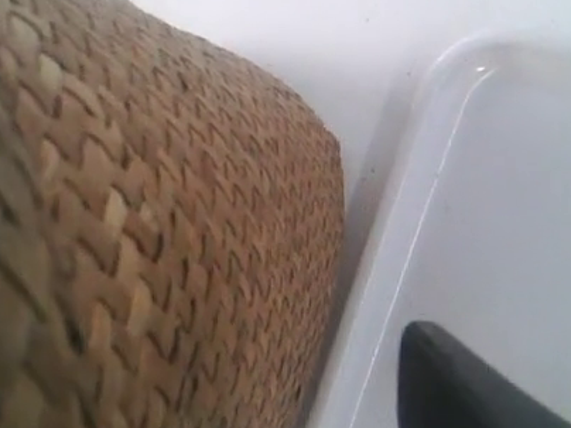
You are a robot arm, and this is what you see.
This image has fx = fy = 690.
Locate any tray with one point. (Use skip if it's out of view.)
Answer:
(x=533, y=219)
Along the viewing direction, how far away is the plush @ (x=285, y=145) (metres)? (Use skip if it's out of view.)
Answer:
skip
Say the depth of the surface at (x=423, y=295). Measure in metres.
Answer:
0.28 m.
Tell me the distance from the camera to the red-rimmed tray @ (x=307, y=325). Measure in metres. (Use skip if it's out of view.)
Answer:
skip
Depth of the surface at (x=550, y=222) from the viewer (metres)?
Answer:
0.27 m.
